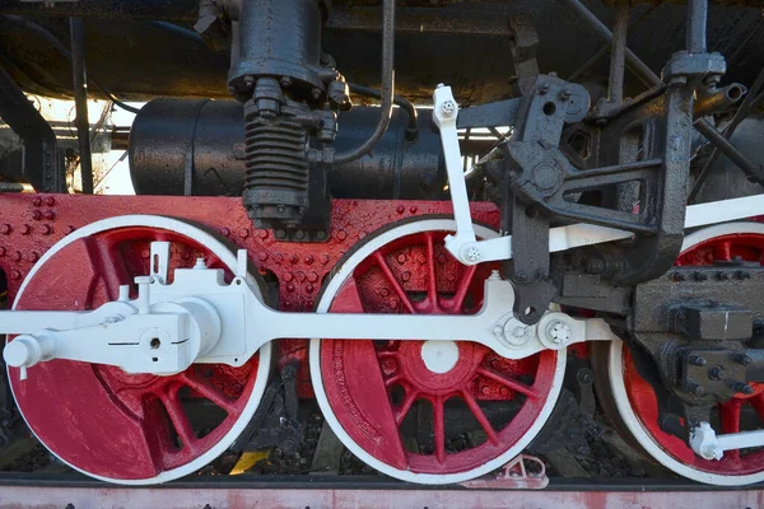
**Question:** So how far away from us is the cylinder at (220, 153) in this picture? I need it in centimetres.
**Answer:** 281.0 centimetres

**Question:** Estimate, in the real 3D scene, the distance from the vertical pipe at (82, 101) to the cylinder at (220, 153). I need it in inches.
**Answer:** 35.1 inches

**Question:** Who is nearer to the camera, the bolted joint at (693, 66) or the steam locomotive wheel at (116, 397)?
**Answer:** the bolted joint

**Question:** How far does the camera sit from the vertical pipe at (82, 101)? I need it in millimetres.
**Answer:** 2852 millimetres

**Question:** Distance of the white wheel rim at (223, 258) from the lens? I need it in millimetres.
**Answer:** 2519 millimetres

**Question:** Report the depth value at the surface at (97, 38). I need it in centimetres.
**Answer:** 318.0 centimetres

